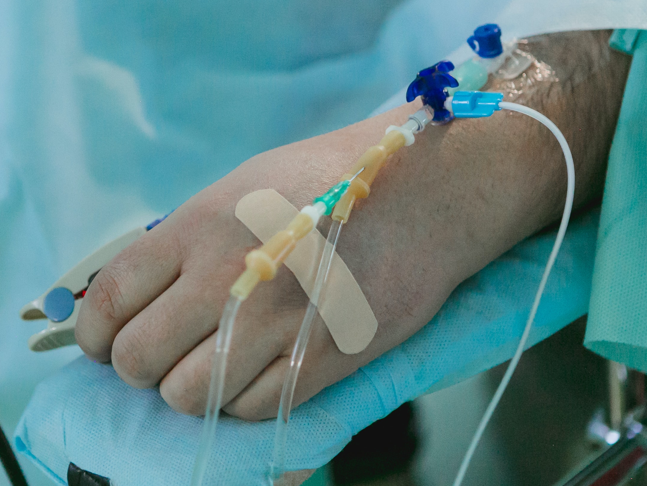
The beige adhesive tape located at (304,266) — how long is it, in cm? Round it.
Answer:
7 cm
Would you say the beige adhesive tape located at (304,266) is wider than 2.9 cm?
Answer:
no
